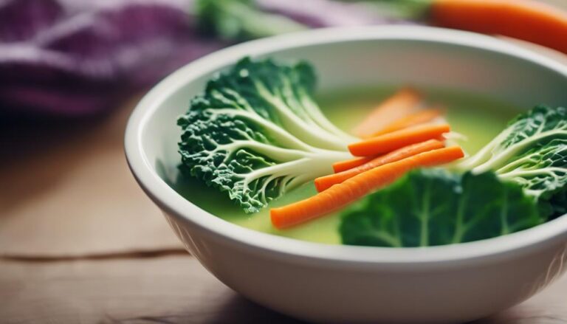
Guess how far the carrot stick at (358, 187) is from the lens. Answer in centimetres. 38.8cm.
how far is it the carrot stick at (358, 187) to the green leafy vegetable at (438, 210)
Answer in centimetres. 4.7cm.
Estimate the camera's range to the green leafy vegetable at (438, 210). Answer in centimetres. 34.7cm.
